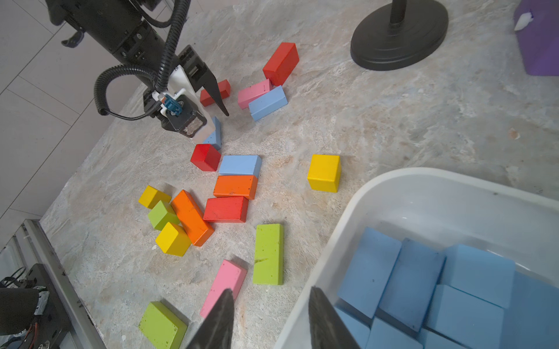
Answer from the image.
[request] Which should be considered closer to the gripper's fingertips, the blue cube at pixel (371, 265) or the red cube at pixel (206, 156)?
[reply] the blue cube
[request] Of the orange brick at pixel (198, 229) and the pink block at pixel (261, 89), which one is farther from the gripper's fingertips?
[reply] the pink block
